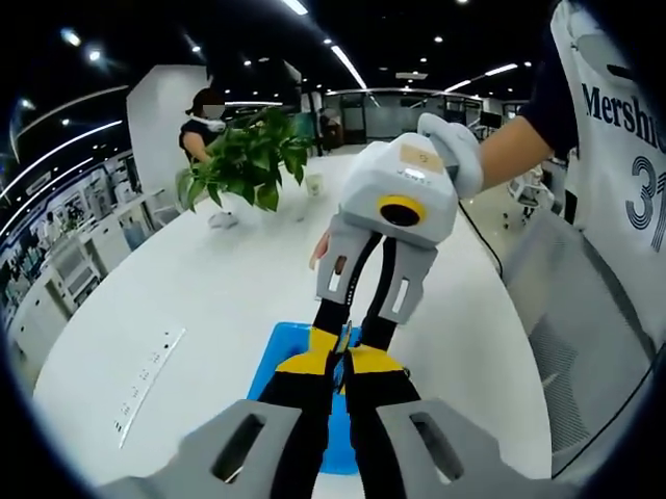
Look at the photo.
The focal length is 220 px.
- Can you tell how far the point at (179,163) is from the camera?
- 234.8 centimeters
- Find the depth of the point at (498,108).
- 383.8 centimeters
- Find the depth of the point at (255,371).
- 25.0 centimeters
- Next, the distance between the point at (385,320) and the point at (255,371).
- 21.1 centimeters
